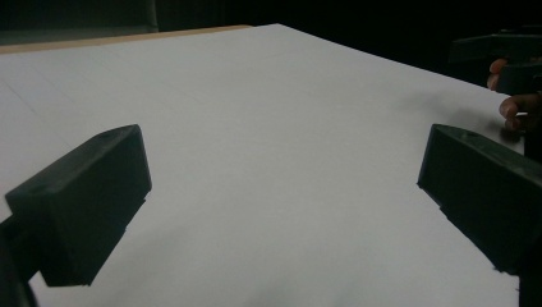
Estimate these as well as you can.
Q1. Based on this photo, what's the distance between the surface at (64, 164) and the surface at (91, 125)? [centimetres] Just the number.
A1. 19.4

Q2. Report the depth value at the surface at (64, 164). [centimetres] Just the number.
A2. 6.2

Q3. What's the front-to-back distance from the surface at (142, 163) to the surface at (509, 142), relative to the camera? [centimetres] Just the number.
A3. 22.3

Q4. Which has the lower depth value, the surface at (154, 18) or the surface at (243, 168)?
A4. surface at (243, 168)

